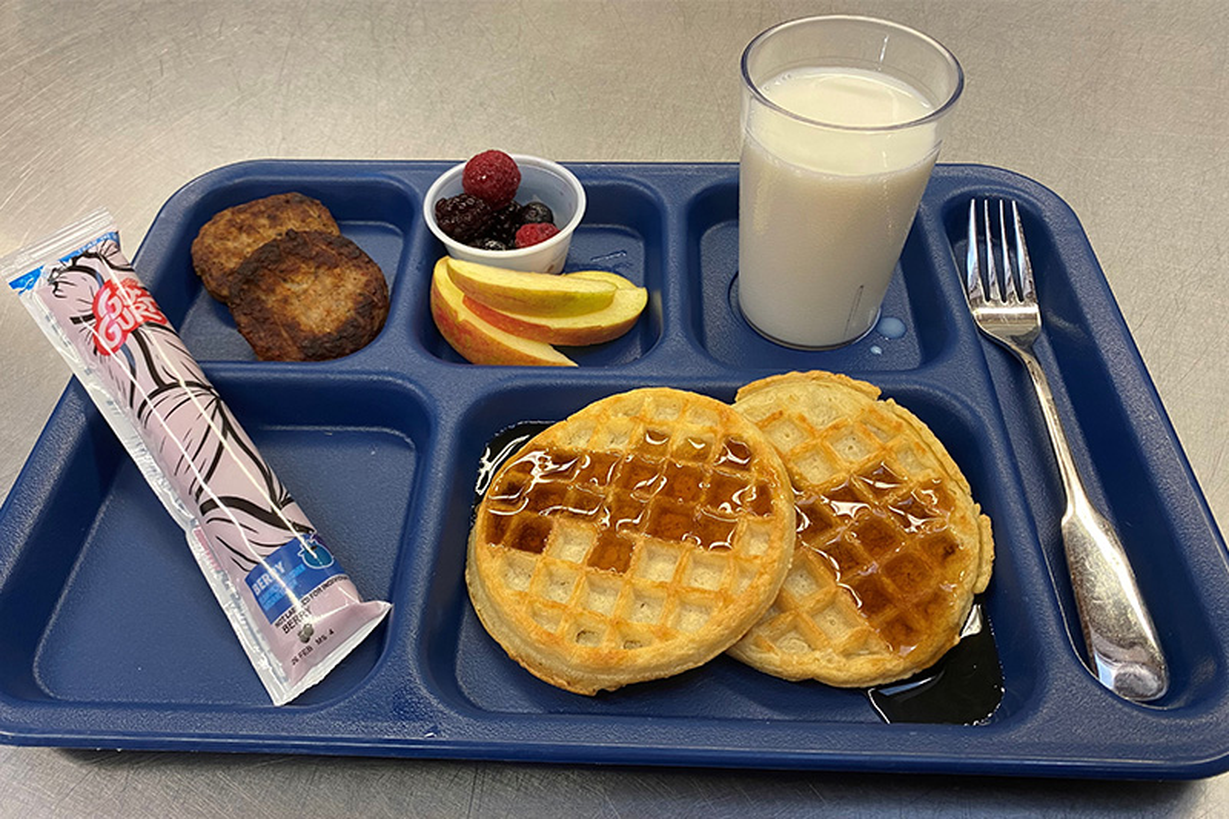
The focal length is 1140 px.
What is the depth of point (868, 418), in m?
0.37
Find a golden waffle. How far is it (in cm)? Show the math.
Position in the image: (632, 540)
Edge pixels: (484, 626), (776, 457)
Size in pixels = sqrt((776 - 484)^2 + (626 - 457)^2) = 337 px
True size ≈ 10.2 cm
Distance from the camera = focal length * true size / size in pixels = 1140 * 10.2 / 337 = 34.5 cm
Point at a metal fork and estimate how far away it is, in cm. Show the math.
Position in the image: (1080, 523)
Edge pixels: (974, 200), (1140, 698)
Size in pixels = sqrt((1140 - 974)^2 + (698 - 200)^2) = 525 px
True size ≈ 15.7 cm
Distance from the camera = focal length * true size / size in pixels = 1140 * 15.7 / 525 = 34.1 cm
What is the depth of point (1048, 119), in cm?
54.6
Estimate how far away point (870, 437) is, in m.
0.37
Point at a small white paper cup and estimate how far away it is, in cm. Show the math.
Position in the image: (530, 189)
Edge pixels: (424, 218), (584, 211)
Size in pixels = sqrt((584 - 424)^2 + (218 - 211)^2) = 160 px
True size ≈ 6.2 cm
Distance from the camera = focal length * true size / size in pixels = 1140 * 6.2 / 160 = 44.2 cm
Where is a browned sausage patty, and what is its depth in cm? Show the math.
Position in the image: (309, 298)
Edge pixels: (231, 303), (387, 292)
Size in pixels = sqrt((387 - 231)^2 + (303 - 292)^2) = 156 px
True size ≈ 5.7 cm
Distance from the camera = focal length * true size / size in pixels = 1140 * 5.7 / 156 = 41.7 cm
